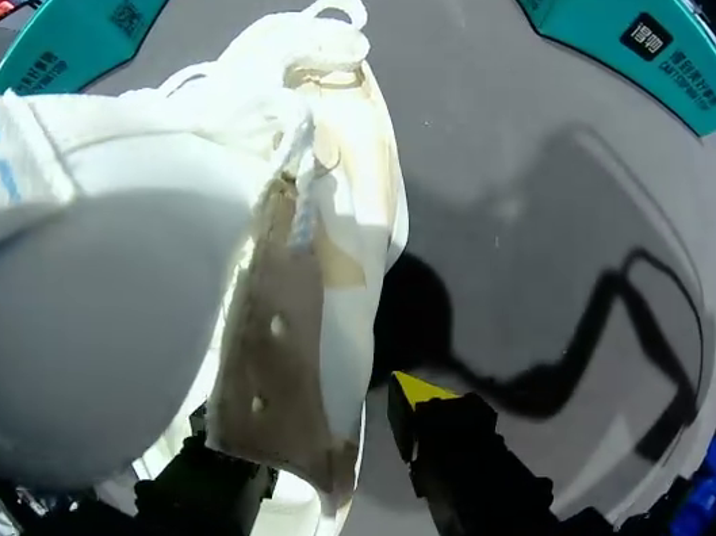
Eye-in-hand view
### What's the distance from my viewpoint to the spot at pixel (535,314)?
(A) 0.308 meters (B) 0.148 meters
(B) 0.148 meters

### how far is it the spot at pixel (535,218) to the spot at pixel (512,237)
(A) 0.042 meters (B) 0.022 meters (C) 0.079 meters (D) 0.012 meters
(B) 0.022 meters

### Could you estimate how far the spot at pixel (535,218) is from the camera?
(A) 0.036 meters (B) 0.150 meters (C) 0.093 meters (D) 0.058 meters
(B) 0.150 meters

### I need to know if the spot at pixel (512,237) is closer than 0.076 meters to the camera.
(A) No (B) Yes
(A) No

